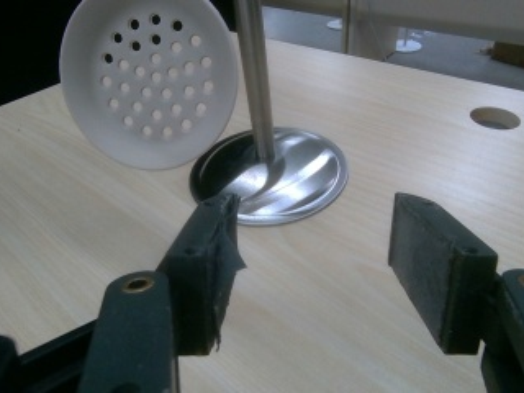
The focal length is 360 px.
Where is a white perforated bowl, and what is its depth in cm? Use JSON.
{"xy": [149, 66], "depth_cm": 19.0}
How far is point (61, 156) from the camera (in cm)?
37.8
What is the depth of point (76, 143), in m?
0.395
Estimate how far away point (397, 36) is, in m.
1.989
